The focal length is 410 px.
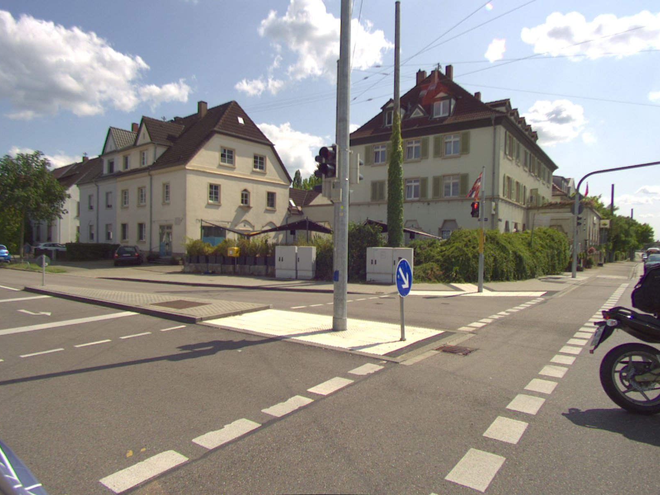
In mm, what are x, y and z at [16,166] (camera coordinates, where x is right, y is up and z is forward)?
(-21324, 5382, 27781)

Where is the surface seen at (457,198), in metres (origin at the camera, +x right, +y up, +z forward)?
(9.28, 3.49, 30.07)

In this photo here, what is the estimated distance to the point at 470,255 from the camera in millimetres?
17618

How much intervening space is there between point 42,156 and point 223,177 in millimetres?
12426

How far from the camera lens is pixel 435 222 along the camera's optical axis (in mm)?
31134

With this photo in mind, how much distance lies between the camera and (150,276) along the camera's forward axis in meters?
21.4

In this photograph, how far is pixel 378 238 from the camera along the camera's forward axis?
1808cm

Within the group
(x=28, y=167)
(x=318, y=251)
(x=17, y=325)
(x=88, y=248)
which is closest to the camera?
(x=17, y=325)

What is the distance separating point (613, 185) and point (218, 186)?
180 feet

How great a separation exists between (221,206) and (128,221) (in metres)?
9.93

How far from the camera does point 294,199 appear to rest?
40105 millimetres

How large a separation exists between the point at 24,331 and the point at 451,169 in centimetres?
2817

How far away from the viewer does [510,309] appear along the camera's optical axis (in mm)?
10497

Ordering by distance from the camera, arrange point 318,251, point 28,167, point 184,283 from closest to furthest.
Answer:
point 184,283
point 318,251
point 28,167

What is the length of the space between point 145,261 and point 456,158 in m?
25.8

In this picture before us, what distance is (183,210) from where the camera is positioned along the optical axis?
99.2 ft

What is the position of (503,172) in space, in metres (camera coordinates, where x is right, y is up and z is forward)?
(12.23, 5.15, 29.18)

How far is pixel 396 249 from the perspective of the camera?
17.3m

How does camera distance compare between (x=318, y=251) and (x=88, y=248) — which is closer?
(x=318, y=251)

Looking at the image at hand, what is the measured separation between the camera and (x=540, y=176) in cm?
4015

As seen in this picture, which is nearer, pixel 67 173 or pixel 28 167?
pixel 28 167

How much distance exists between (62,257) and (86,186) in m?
9.46

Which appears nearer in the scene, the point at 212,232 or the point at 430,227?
the point at 430,227
